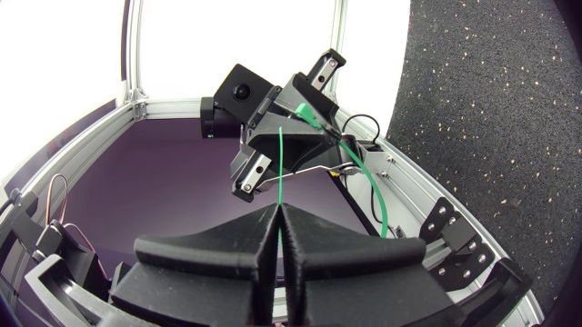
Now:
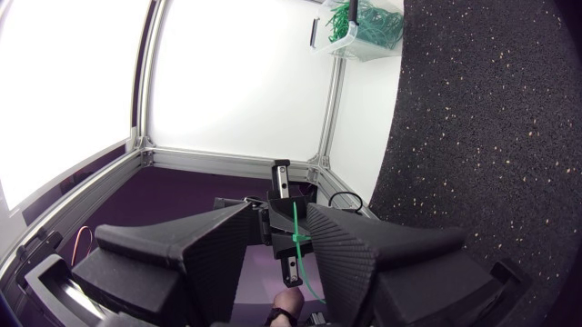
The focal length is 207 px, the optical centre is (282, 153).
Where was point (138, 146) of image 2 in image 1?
[129, 100]
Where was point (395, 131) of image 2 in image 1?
[410, 54]
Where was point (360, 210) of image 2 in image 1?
[377, 140]
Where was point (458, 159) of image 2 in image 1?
[485, 78]
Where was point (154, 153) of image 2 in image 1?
[147, 105]
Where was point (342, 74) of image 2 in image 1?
[344, 8]
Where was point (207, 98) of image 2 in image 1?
[201, 39]
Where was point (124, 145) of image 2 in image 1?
[113, 100]
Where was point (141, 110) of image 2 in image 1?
[130, 62]
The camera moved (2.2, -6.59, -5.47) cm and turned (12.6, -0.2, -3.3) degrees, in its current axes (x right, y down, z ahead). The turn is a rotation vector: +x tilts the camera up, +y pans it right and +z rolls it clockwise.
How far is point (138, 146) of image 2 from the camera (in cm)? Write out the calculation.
Same point in image 1: (129, 100)
Lens distortion: too large to triangulate
Estimated depth ≈ 67.1 cm
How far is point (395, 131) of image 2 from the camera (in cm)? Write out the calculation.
Same point in image 1: (410, 54)
Lens distortion: too large to triangulate
Estimated depth ≈ 44.2 cm
